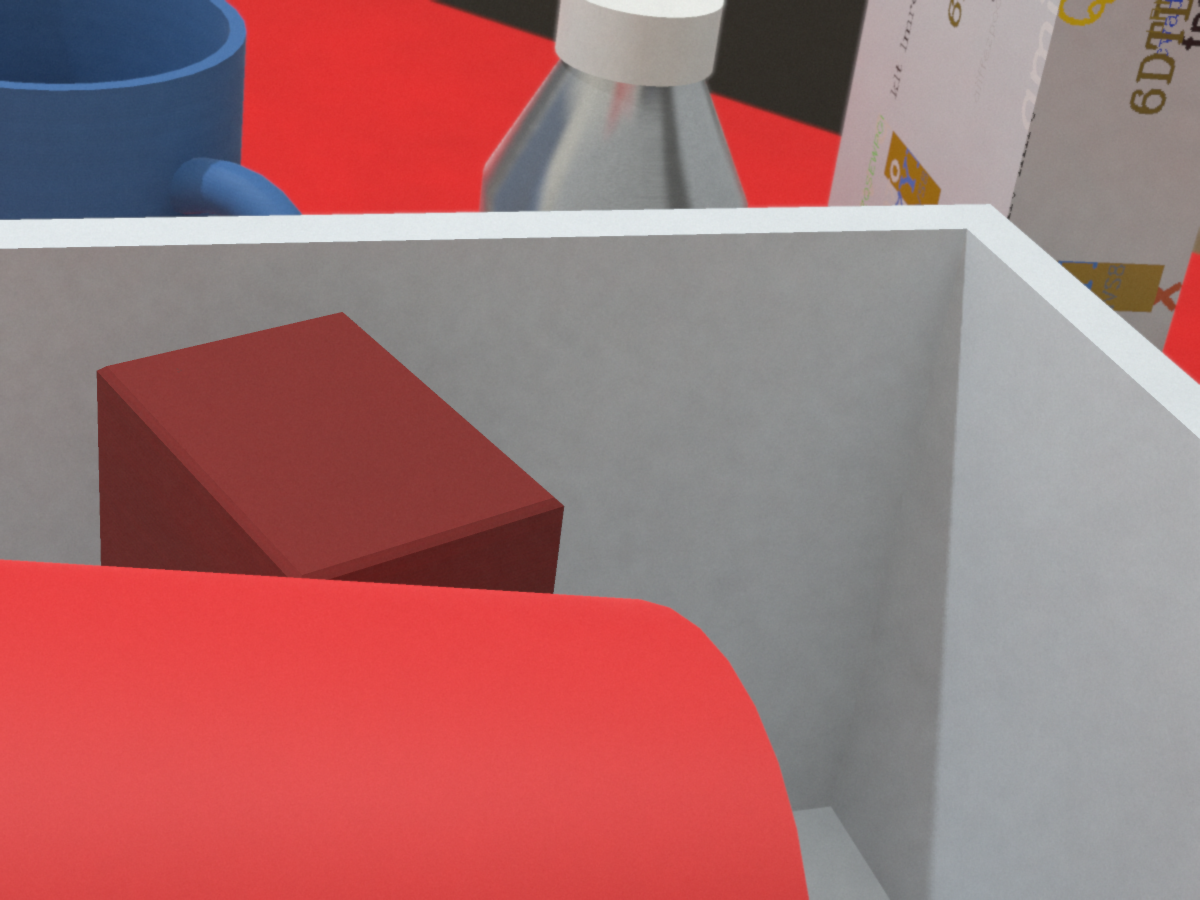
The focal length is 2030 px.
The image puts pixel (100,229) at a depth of 27.9 centimetres.
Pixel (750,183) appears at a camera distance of 64.8 centimetres.
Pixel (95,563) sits 29.9 centimetres from the camera.
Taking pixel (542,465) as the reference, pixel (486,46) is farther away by 41.5 centimetres.
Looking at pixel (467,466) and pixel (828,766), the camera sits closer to pixel (467,466).
